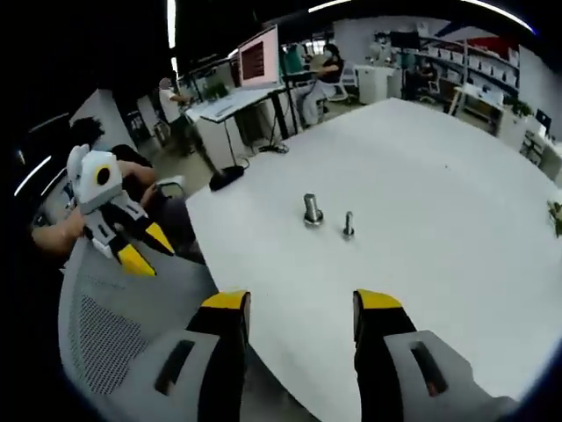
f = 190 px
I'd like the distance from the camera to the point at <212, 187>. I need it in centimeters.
49.6 centimeters.
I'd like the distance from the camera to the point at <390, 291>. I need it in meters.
Estimated at 0.227 meters.
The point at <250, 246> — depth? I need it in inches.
13.4 inches.
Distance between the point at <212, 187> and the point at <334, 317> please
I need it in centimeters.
Straight line: 45.0 centimeters.
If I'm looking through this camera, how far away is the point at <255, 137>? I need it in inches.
It's 92.5 inches away.
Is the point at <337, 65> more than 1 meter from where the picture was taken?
yes
